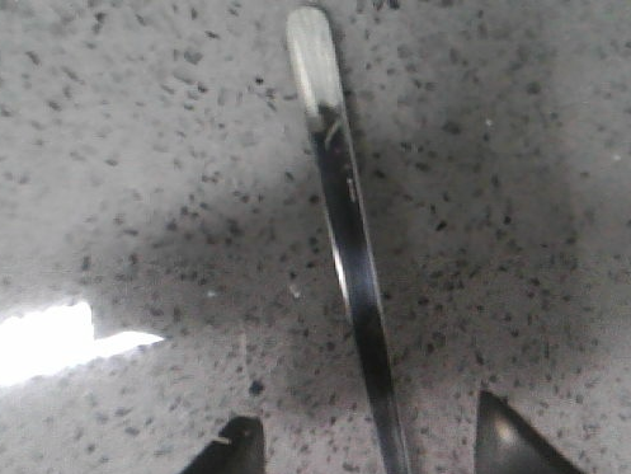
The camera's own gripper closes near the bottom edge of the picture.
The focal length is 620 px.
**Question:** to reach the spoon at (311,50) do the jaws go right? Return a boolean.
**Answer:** false

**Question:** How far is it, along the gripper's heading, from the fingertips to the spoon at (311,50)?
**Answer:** 3.7 cm

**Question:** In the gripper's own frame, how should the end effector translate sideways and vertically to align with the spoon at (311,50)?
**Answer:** 1.4 cm to the left; 7.2 cm up

